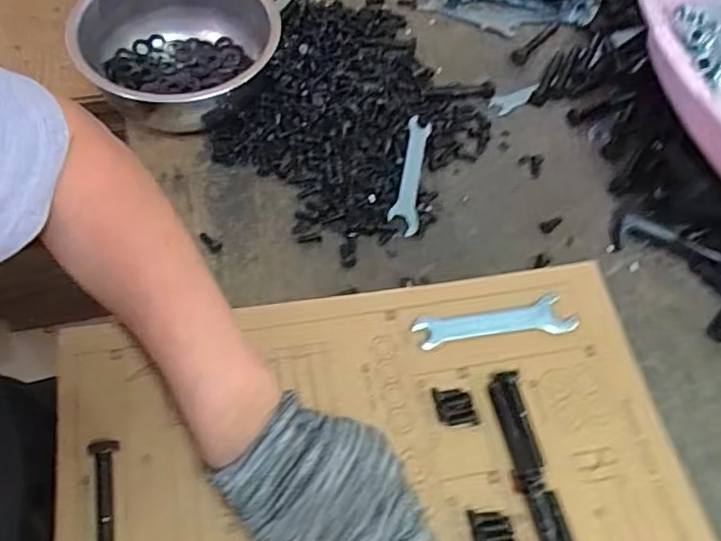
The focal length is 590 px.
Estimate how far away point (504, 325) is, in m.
0.402
